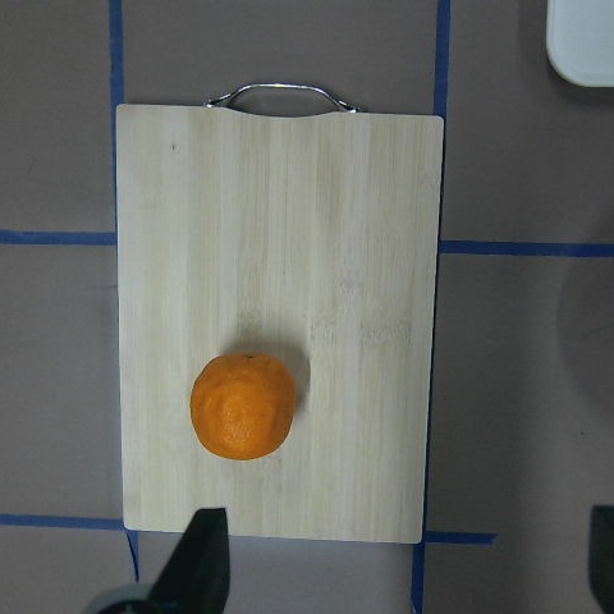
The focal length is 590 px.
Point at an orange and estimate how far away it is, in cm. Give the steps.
Pixel: (244, 395)
Edges: (243, 353), (243, 459)
Span in the image = 459 - 353 = 106 px
Physical span ≈ 7.4 cm
Depth = focal length * physical span / span in the image = 590 * 7.4 / 106 = 41.2 cm
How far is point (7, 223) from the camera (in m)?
0.46
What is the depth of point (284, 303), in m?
0.46
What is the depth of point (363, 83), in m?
0.44
